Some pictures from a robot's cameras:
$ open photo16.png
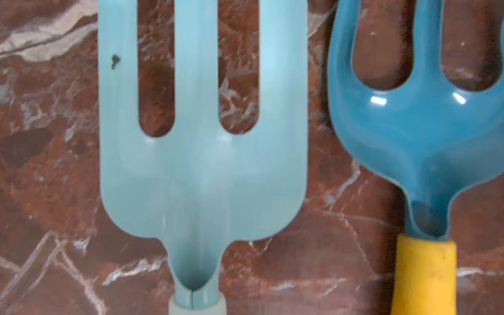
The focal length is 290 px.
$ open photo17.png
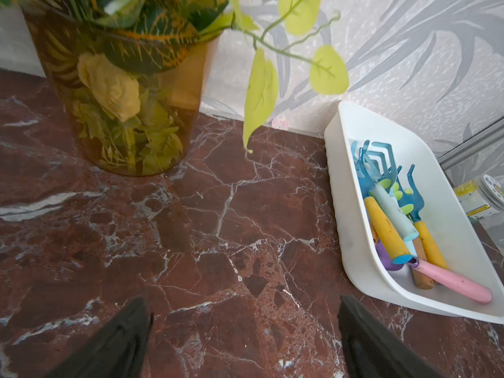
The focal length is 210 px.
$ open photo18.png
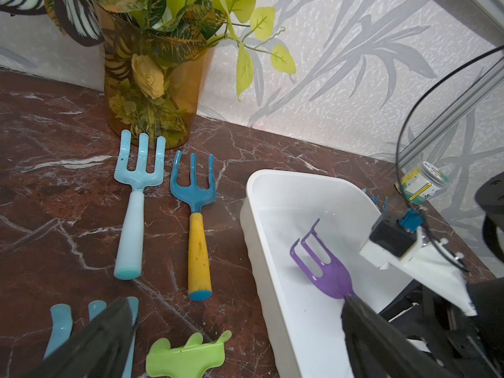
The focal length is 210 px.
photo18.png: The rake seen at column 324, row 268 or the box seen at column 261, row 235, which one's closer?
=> Pretty sure it's the box.
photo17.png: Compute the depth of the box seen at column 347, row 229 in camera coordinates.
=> About 31.1 cm from the camera.
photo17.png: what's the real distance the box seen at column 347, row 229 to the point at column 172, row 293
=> Approximately 24.3 cm.
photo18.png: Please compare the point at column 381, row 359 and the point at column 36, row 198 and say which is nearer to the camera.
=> Going with the point at column 381, row 359.
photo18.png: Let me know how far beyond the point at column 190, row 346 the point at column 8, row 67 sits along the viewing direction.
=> Roughly 13.4 cm farther from the camera.
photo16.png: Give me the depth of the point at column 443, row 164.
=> It's about 12.4 cm away.
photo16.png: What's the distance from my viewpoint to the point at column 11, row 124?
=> I'd estimate 12.1 cm.
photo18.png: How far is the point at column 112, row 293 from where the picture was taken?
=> I'd estimate 20.3 cm.
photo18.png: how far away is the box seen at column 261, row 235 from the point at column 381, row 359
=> The distance is about 17.0 cm.
